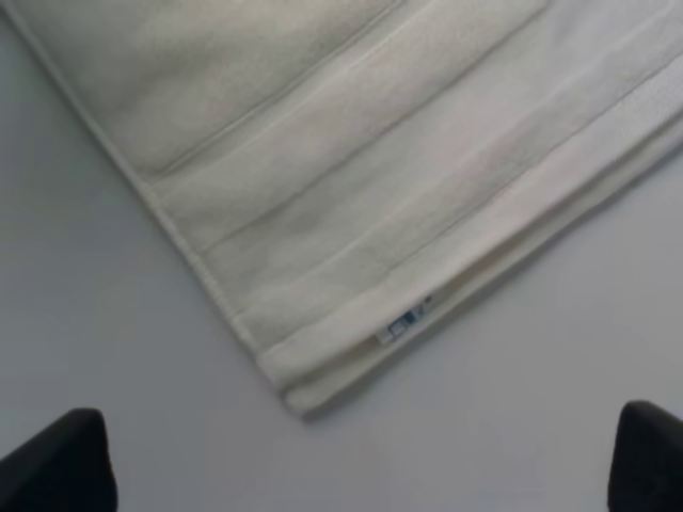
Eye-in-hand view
the towel near (349, 162) approach depth from fingertips:
15.9 cm
vertical fingertip jog to the towel near (349, 162) in wrist frame:
0.8 cm up
